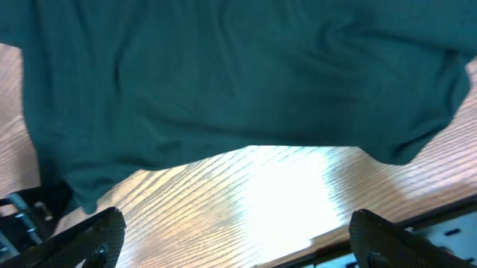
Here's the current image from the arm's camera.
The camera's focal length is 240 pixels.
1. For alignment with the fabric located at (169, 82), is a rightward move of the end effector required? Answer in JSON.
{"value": false}
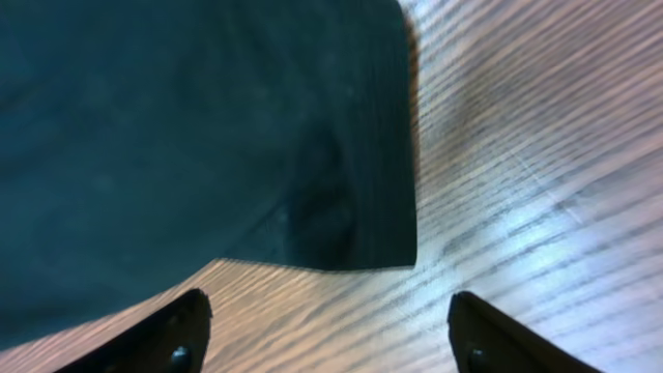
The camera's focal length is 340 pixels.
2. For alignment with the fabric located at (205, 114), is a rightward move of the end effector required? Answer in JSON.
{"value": false}
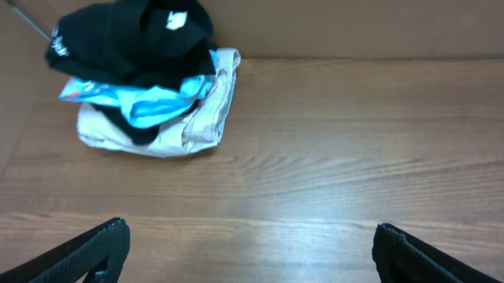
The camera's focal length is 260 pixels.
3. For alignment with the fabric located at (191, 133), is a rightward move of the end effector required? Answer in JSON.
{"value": false}
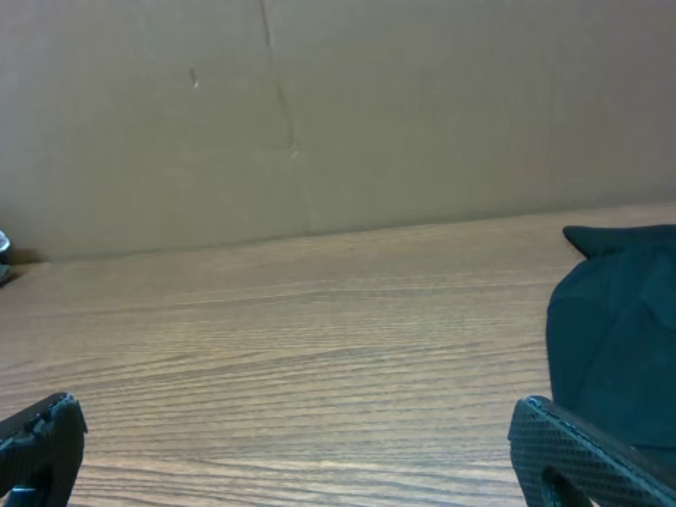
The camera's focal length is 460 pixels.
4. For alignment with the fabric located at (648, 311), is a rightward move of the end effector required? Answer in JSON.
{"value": true}
